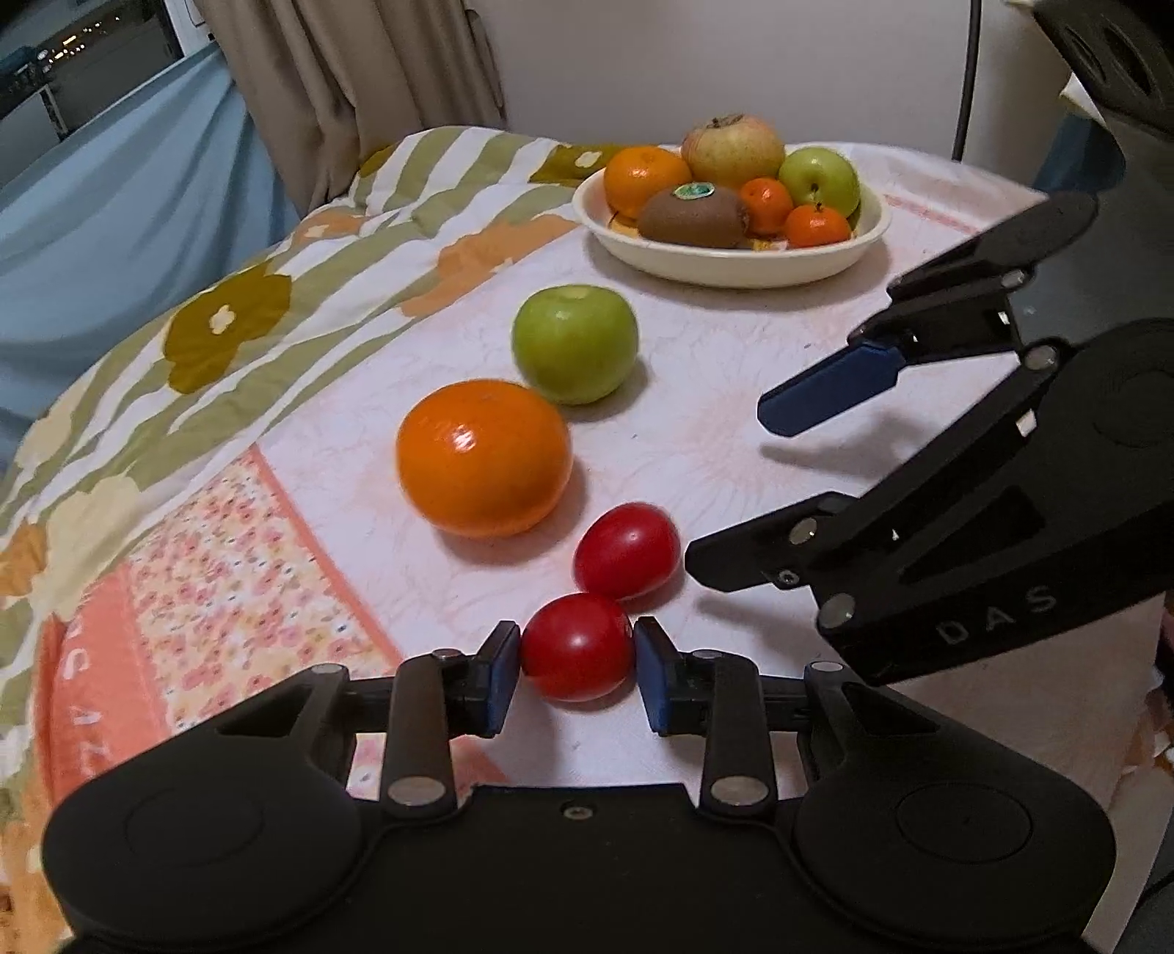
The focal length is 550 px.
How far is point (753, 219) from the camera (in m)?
0.28
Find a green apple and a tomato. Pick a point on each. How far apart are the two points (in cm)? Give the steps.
Green apple: pixel (577, 336), depth: about 20.4 cm
Tomato: pixel (577, 643), depth: about 13.9 cm
Offset across the image: about 10.1 cm
Depth offset = 20.4 - 13.9 = 6.5 cm
Distance = sqrt(offset across the image^2 + depth offset^2) = sqrt(10.1^2 + 6.5^2) = 12.0 cm
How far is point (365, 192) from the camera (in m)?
1.00
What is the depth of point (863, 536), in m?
0.09
